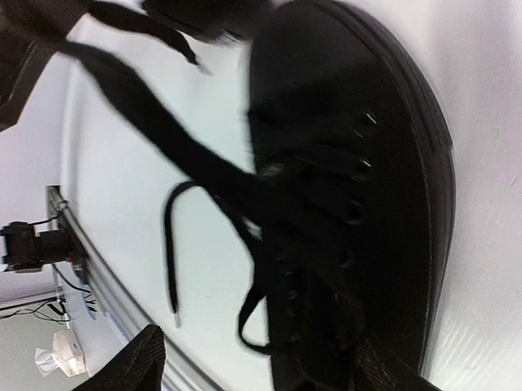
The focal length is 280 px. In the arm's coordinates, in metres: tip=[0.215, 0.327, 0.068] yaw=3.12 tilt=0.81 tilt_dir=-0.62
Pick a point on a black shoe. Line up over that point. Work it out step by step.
Black shoe: pixel (351, 136)
Spot straight below the gripper: (281, 323)
Gap right in the picture ~ 0.021 m
Gap up in the picture ~ 0.072 m
Picture right, in the arm's axes = (cos(yaw), sin(yaw)) = (cos(3.12), sin(3.12)) = (-1.000, 0.022)
Picture up, in the arm's axes = (-sin(yaw), cos(yaw)) = (-0.022, -1.000)
Move = gap right * picture right + gap up * picture up = 0.021 * (-1.000, 0.022) + 0.072 * (-0.022, -1.000) = (-0.023, -0.072) m
Goal = tip + move = (0.215, 0.327) + (-0.023, -0.072) = (0.192, 0.255) m
Distance to move = sqrt((-0.023)**2 + (-0.072)**2) = 0.076 m
Lined up before the move (within 0.02 m)? 0.076 >= 0.02, so no
